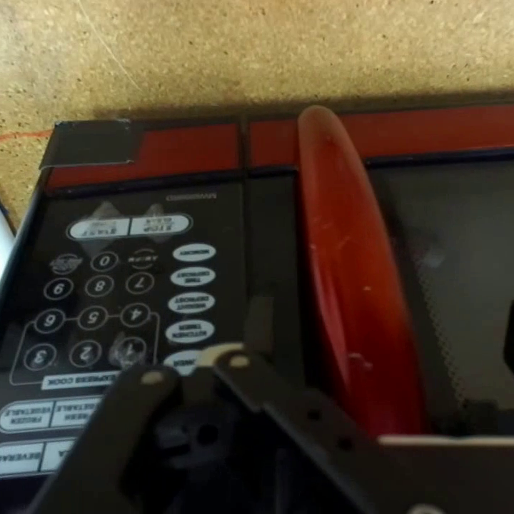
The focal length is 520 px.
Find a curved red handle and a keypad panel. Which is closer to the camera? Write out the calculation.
Curved red handle: at (353, 265), depth ≈ 15.6 cm
Keypad panel: at (128, 308), depth ≈ 19.6 cm
Comparison: 15.6 < 19.6
Closer: curved red handle
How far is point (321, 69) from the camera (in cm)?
29.3
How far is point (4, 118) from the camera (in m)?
0.30
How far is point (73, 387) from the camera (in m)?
0.17
